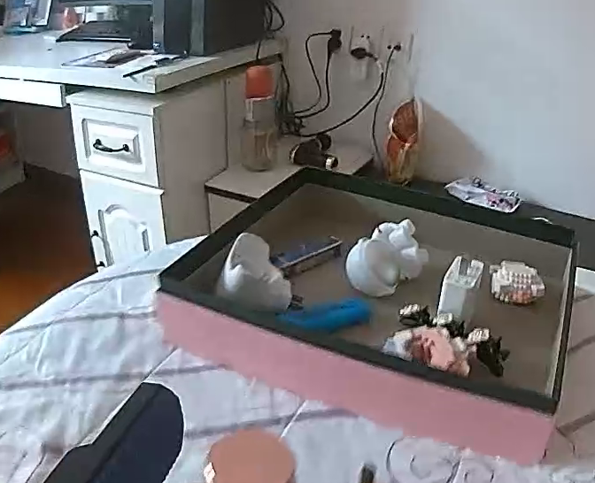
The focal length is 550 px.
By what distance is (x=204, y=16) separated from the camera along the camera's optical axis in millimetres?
1203

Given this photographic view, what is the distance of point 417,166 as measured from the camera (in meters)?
1.459

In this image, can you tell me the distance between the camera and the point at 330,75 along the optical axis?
1.456 m

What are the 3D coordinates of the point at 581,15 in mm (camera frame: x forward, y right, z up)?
(1090, 653, 547)

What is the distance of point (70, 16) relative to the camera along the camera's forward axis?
1.797 metres

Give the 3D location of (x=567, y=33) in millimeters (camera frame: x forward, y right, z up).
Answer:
(1125, 630, 508)

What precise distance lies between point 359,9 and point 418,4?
161 millimetres

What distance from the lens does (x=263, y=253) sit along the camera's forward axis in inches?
16.81

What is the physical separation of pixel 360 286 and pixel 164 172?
0.860 m

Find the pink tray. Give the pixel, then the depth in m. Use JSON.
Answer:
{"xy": [347, 382], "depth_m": 0.332}

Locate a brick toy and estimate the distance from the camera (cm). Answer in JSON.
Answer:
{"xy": [517, 282], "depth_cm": 42.6}

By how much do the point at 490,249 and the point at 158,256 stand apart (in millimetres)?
315

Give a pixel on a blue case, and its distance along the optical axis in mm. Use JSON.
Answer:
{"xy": [328, 313], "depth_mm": 412}

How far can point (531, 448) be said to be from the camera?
0.949 ft

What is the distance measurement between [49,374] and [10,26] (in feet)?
6.936

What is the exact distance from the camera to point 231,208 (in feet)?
4.374

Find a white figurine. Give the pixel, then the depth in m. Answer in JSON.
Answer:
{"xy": [385, 253], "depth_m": 0.438}

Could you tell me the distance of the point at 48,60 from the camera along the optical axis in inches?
52.52

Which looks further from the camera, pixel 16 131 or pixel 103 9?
pixel 16 131

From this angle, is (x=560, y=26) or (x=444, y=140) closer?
(x=560, y=26)

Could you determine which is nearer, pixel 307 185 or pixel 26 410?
pixel 26 410
